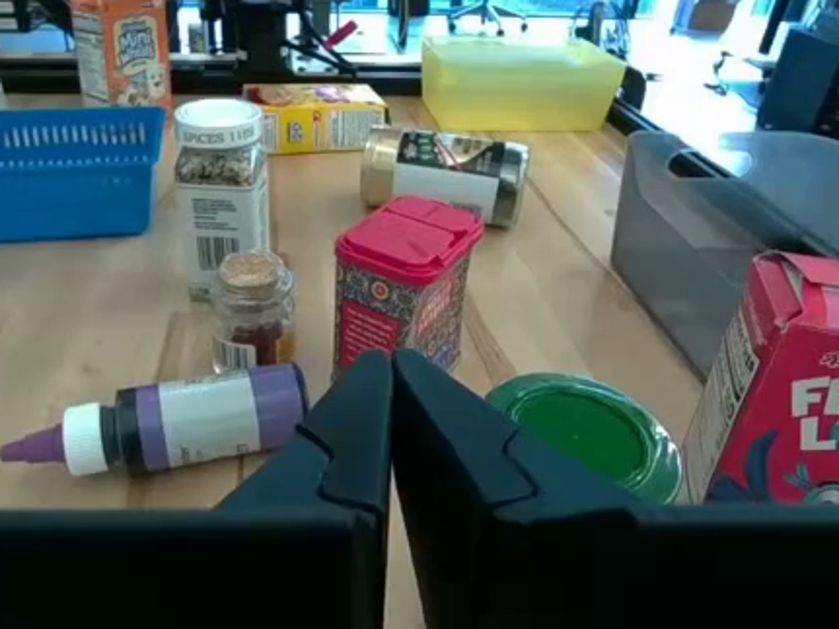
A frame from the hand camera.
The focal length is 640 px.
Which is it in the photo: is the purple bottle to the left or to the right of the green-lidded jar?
left
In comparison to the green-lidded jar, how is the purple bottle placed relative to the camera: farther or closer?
farther
